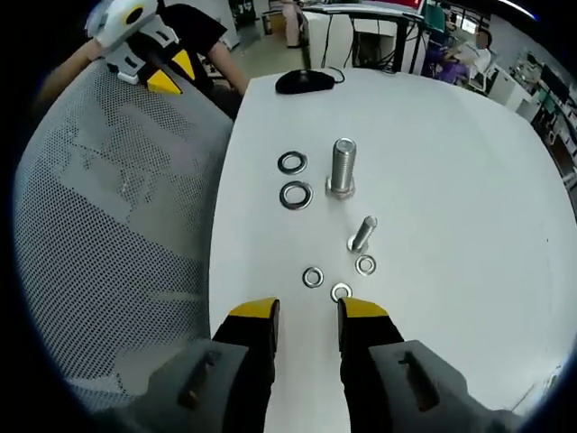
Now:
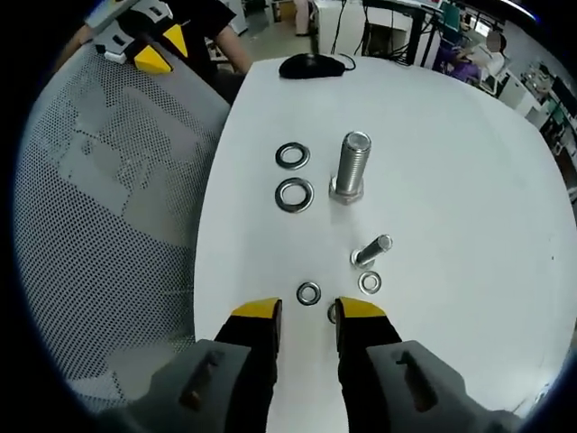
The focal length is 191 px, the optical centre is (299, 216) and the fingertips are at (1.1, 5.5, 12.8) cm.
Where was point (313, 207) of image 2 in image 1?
[312, 205]
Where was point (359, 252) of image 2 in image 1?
[354, 238]
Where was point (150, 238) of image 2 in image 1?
[156, 245]
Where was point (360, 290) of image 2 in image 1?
[357, 272]
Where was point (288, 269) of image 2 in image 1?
[293, 258]
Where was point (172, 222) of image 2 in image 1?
[179, 231]
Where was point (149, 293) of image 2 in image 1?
[156, 296]
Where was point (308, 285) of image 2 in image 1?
[312, 270]
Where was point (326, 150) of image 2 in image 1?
[321, 156]
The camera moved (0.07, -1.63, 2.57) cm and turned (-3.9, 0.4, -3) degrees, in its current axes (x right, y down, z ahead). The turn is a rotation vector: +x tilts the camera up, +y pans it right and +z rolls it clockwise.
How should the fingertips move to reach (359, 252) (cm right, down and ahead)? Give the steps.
Same point in image 1: (354, 238)
Lens distortion: small
With the camera's turn undone = (354, 238) rotated by (3.9, -0.4, 3) degrees = (351, 228)
Parallax in y = 228 - 252 = -24 px
Pixels from centre = 228 - 216 = 12 px
Depth = (focal length * move down - pixels from centre * move ahead) / parallax = (191 * (-1.63) - 12 * 2.57) / (-24) = (-311.33 - 30.84) / (-24) = -342.17 / (-24) = 14.3 cm
Right of the camera ≈ 4.7 cm
Down from the camera ≈ 2.8 cm
Offset = (right, down, depth) - fingertips = (4.7, 2.8, 14.3) - (1.1, 5.5, 12.8) = (3.6, -2.7, 1.5) cm
Between the fingers? no
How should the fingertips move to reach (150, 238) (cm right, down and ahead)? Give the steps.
Same point in image 1: (156, 245)
Lens distortion: too large to triangulate
Estimated depth ≈ 15.0 cm
Right of the camera ≈ -15.3 cm
Down from the camera ≈ 2.3 cm
Offset = (right, down, depth) - fingertips = (-15.3, 2.3, 15.0) - (1.1, 5.5, 12.8) = (-16.4, -3.2, 2.2) cm
Between the fingers? no
